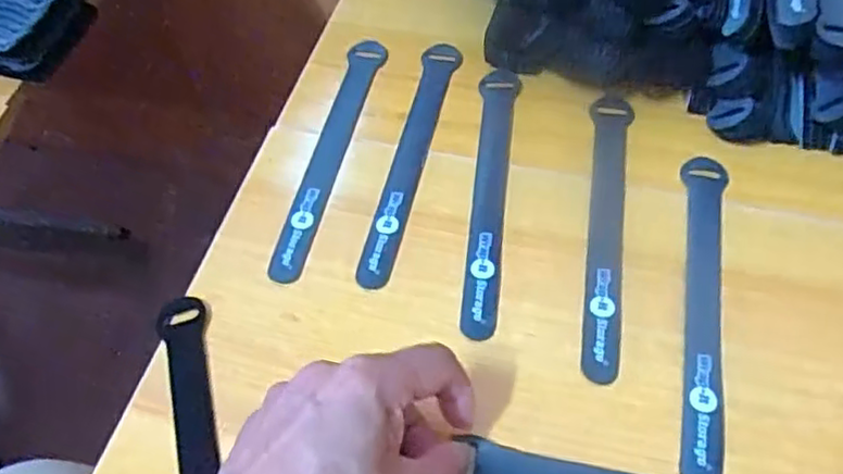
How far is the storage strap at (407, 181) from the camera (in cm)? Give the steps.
Endpoints: (446, 43), (364, 289)
Actual size ≈ 16.4 cm
Size in the image = √((446 - 364)² + (289 - 43)²) = 259 px
Focal length ≈ 710 px
Depth = focal length × actual size / size in the image = 710 × 16.4 / 259 = 45.0 cm
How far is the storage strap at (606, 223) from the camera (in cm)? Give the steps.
Endpoints: (612, 96), (601, 384)
Actual size ≈ 16.6 cm
Size in the image = √((612 - 601)² + (384 - 96)²) = 288 px
Depth = focal length × actual size / size in the image = 710 × 16.6 / 288 = 40.9 cm
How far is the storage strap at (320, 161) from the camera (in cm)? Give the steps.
Endpoints: (373, 40), (277, 283)
Actual size ≈ 16.7 cm
Size in the image = √((373 - 277)² + (283 - 40)²) = 261 px
Depth = focal length × actual size / size in the image = 710 × 16.7 / 261 = 45.4 cm
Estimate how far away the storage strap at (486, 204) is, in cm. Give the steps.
Endpoints: (501, 70), (477, 340)
Actual size ≈ 16.4 cm
Size in the image = √((501 - 477)² + (340 - 70)²) = 271 px
Depth = focal length × actual size / size in the image = 710 × 16.4 / 271 = 43.0 cm
